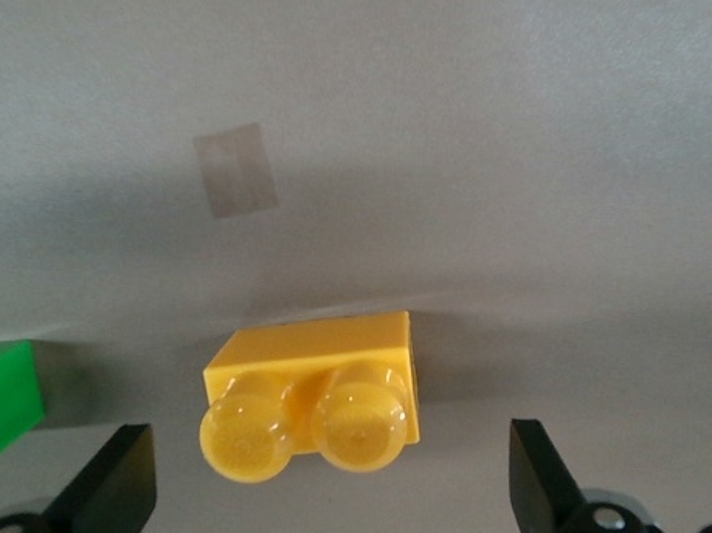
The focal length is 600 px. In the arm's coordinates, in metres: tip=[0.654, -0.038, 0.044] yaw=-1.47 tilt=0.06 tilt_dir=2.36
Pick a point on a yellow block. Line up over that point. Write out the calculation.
Yellow block: at (314, 397)
Spot straight below the gripper: (334, 433)
Gap right in the image: about -0.008 m
Gap up in the image: about 0.003 m
Image right, in the arm's axes = (cos(yaw), sin(yaw)) = (cos(-1.47), sin(-1.47)) = (0.101, -0.995)
Image up, in the arm's axes = (-sin(yaw), cos(yaw)) = (0.995, 0.101)
Move = gap right * image right + gap up * image up = -0.008 * (0.101, -0.995) + 0.003 * (0.995, 0.101) = (0.002, 0.008) m
New position = tip + move = (0.654, -0.038) + (0.002, 0.008) = (0.656, -0.030) m
Length of the move = sqrt(0.002^2 + 0.008^2) = 0.008 m
Lined up before the move (within 0.02 m)? 0.008 < 0.02, so yes
